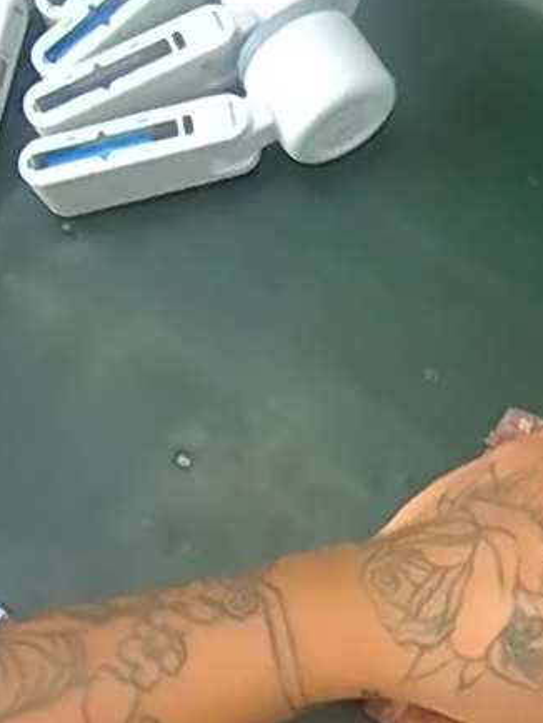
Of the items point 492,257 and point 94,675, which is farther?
point 492,257

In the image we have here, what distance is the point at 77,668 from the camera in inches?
12.34

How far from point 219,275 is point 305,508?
118 mm

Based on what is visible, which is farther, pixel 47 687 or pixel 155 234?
pixel 155 234

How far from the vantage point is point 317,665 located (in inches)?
12.06

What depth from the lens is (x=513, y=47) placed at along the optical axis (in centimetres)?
46.6

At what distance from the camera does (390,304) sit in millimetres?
442

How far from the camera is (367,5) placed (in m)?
0.470

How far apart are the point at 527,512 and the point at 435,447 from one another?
0.345ft

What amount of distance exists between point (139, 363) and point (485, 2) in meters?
0.250

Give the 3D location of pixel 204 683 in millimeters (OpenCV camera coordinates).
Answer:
(-21, 102, 308)

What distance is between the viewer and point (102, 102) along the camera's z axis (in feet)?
1.408

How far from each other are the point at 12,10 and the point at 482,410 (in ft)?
0.929

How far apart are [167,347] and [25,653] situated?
16.3cm

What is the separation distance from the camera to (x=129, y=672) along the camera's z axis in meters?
0.311

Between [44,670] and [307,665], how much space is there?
0.279 ft

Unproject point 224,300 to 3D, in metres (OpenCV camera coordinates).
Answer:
(-0.022, -0.028, 0.445)

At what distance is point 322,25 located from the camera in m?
0.413

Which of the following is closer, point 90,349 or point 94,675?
point 94,675

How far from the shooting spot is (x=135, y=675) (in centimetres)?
31.0

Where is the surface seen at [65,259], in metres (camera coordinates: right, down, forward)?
(-0.096, -0.048, 0.450)
